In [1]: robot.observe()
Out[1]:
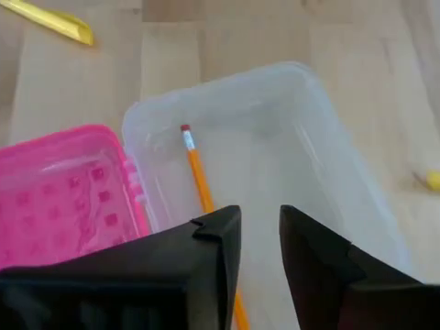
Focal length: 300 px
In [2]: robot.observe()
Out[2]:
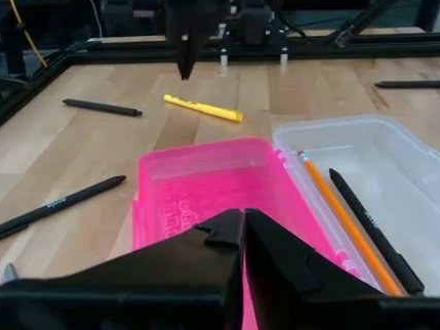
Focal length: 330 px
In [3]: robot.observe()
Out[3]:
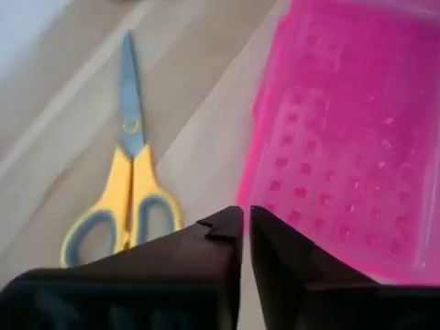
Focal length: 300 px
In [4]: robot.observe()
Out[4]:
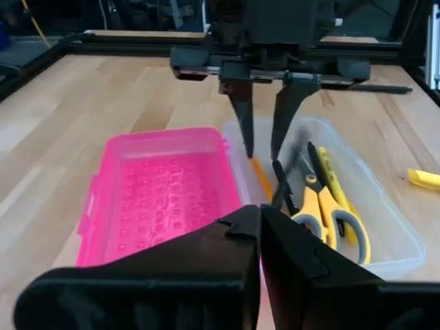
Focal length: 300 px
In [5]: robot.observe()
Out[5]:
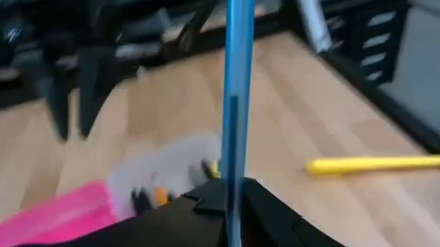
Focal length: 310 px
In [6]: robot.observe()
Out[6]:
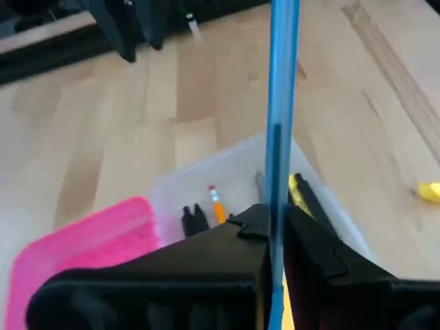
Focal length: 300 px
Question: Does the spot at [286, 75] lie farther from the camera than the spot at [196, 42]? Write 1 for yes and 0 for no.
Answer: 0

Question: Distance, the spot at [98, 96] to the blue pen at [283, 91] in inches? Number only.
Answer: 16

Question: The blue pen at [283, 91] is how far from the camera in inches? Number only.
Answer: 4

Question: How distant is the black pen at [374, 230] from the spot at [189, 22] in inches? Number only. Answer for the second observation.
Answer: 10

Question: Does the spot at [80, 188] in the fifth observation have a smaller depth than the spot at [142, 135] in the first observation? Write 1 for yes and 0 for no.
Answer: 0

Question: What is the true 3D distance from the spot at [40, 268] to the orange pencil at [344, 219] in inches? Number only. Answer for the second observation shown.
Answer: 10

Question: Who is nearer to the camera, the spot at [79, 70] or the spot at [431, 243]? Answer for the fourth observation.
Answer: spot at [431, 243]

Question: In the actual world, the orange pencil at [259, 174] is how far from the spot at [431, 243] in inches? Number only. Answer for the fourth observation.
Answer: 7

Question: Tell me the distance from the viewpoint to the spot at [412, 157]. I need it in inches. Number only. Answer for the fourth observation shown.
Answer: 15

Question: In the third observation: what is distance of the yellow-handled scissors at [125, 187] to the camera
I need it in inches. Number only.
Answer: 7

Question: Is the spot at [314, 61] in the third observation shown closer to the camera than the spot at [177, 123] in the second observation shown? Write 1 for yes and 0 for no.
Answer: 1

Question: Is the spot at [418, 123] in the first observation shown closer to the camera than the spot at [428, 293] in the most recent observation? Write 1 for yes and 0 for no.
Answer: 0

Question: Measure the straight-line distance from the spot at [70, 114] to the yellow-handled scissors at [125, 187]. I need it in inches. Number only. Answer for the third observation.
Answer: 3

